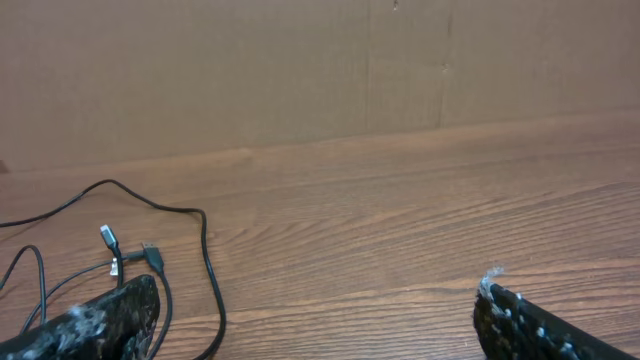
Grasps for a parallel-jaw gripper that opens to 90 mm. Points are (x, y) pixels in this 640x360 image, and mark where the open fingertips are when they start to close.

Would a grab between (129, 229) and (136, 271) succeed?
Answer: No

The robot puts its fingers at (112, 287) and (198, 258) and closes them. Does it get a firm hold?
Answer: No

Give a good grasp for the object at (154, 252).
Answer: [[90, 262], [171, 235]]

